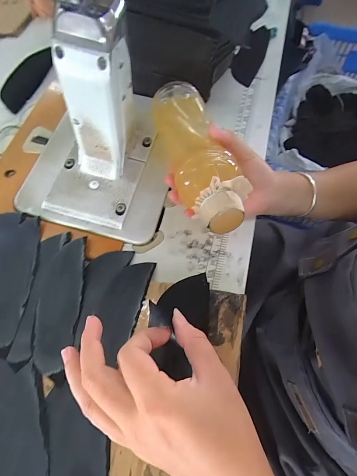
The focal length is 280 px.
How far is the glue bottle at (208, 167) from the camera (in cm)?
31.7
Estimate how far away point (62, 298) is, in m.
0.294
